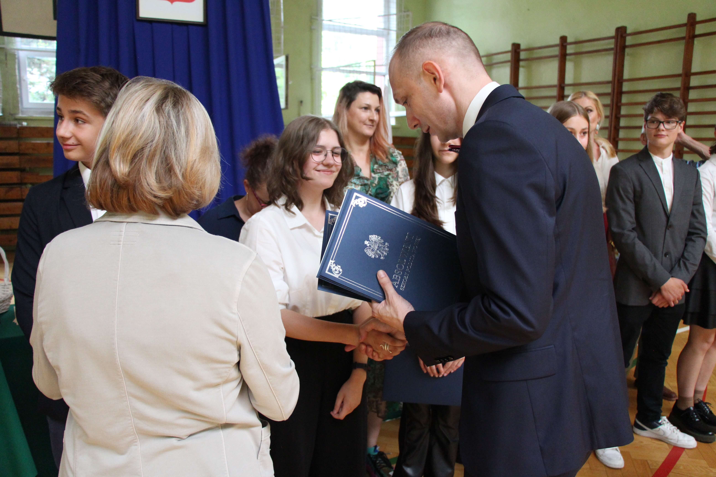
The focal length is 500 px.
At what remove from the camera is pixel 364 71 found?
9281mm

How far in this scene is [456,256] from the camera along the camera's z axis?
1.33m

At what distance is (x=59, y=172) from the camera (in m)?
2.37

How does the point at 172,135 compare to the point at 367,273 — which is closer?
the point at 172,135

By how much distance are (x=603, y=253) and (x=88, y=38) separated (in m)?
2.39

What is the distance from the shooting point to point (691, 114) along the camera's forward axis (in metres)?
6.06

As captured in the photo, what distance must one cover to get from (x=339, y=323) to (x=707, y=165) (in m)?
2.55

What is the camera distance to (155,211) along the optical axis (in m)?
0.88

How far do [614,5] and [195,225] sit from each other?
7.60m

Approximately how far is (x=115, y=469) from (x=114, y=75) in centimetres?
116

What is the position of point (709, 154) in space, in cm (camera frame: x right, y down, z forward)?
(219, -53, 310)

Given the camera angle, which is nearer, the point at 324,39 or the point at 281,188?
the point at 281,188

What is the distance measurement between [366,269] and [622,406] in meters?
0.67

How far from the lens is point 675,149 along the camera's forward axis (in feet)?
19.4

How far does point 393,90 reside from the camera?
129 centimetres

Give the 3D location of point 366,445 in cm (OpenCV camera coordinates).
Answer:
(3, 75, 181)

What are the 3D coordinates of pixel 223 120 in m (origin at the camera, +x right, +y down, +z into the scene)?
(-0.72, -0.63, 2.67)

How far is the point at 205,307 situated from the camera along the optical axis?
845mm

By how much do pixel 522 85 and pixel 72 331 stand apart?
8522 millimetres

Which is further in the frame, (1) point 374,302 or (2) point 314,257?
(2) point 314,257

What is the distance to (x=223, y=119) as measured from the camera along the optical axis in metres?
2.67

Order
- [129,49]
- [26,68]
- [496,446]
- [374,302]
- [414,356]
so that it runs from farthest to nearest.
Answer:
[26,68] → [129,49] → [414,356] → [374,302] → [496,446]

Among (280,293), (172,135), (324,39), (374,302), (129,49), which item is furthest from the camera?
(324,39)
